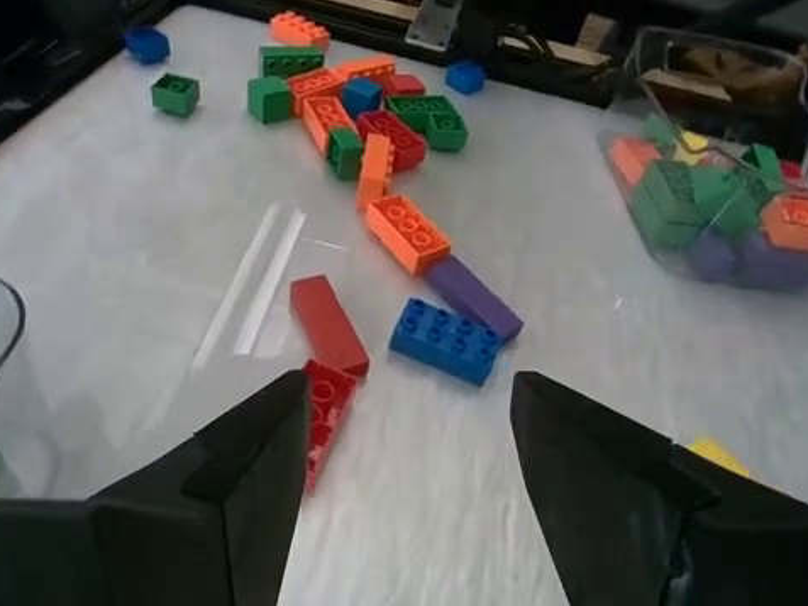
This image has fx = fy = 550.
the blue block near (446, 337) measured length: 63 mm
true width of the blue block near (446, 337): 38 mm
the blue block near (446, 337) depth from viewpoint: 342 mm
